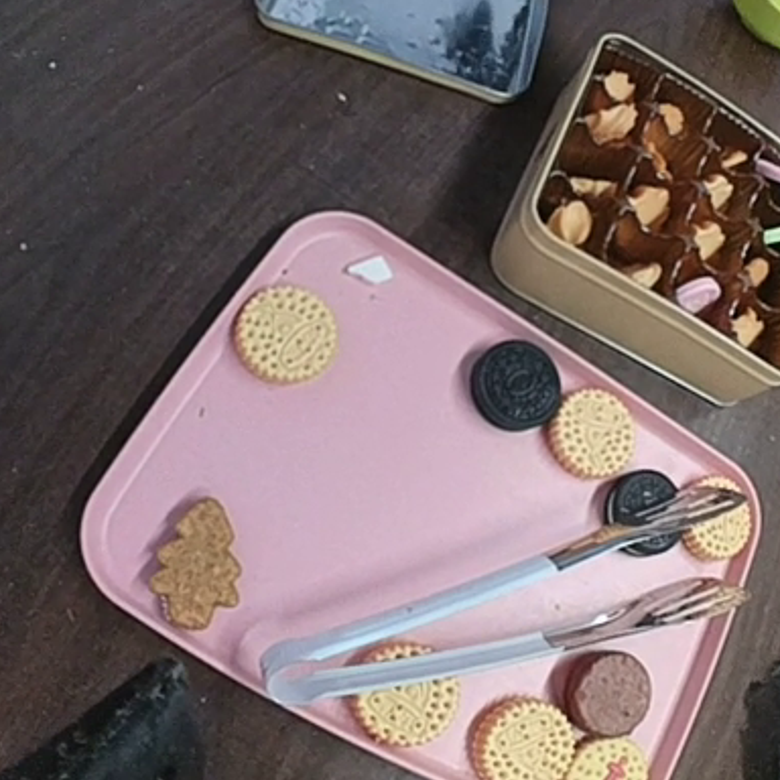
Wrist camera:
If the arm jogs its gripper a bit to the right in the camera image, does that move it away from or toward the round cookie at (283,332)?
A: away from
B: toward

A

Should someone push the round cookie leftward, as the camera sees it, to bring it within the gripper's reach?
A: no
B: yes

A

